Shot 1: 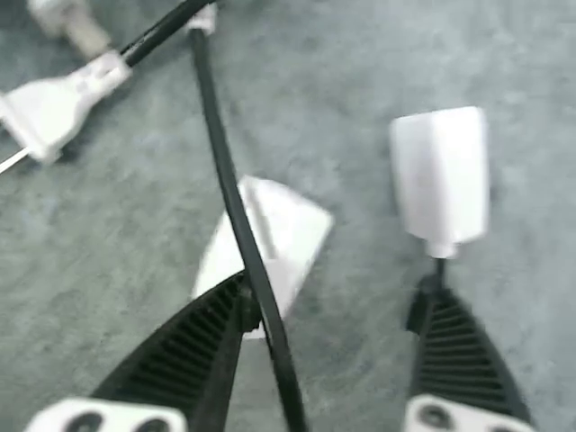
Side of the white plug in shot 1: right.
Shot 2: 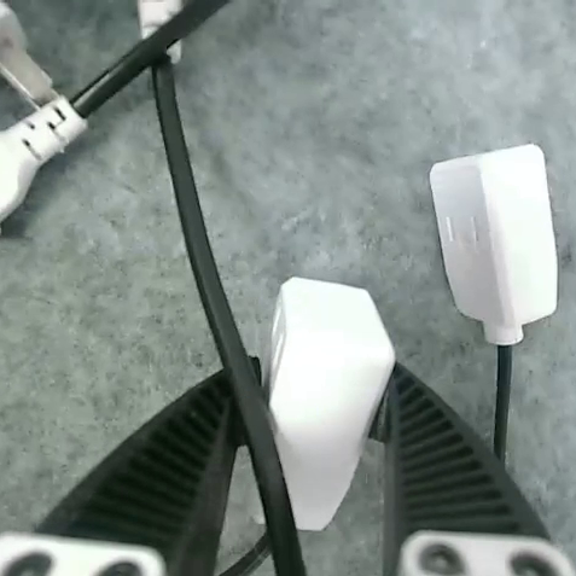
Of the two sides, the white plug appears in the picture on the right.
